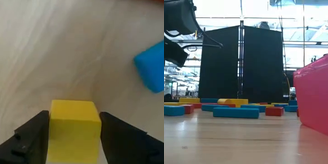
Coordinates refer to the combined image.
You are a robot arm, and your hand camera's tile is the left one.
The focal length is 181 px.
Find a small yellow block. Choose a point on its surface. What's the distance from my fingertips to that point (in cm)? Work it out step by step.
Where the fingertips would meet: pixel (74, 122), depth ≈ 11.0 cm
Small yellow block: pixel (72, 129), depth ≈ 10.2 cm
Ahead = object depth − fingertip depth = 10.2 − 11.0 = -0.8 cm
Right of the fingertips ≈ -0.2 cm
Down from the fingertips ≈ 0.3 cm
Distance = √(ahead² + right² + down²) = √((-0.8)² + (-0.2)² + 0.3²) = 0.9 cm
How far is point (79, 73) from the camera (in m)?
0.123
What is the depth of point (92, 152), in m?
0.105
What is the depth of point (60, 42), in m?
0.117
